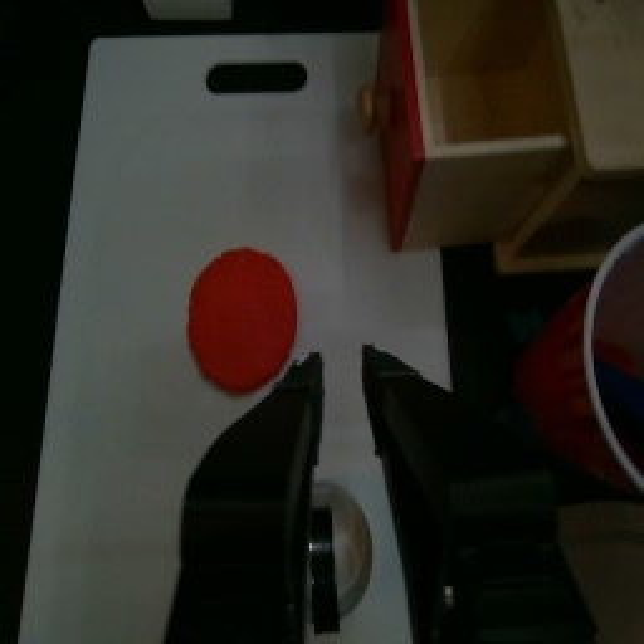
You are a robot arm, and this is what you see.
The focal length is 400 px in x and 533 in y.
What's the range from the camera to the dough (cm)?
~23.8 cm.
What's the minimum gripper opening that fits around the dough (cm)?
~6.6 cm.
